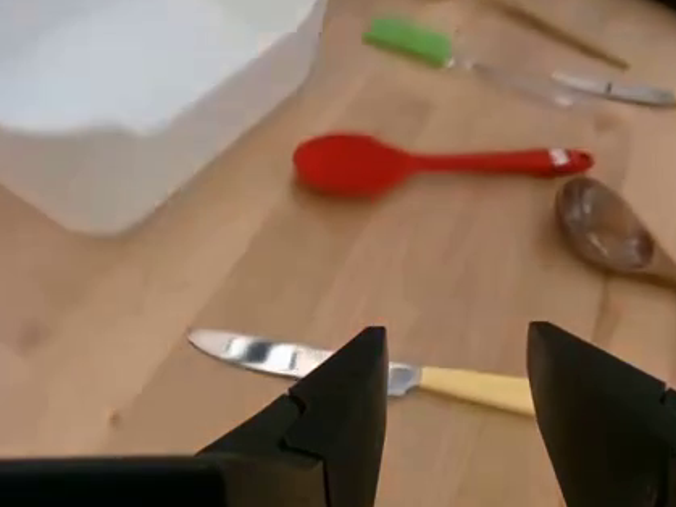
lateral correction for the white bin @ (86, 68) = left
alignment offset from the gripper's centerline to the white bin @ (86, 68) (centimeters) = left 19.1, up 5.2
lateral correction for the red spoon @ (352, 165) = left
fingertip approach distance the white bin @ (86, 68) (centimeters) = 21.4
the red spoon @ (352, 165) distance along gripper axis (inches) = 7.6
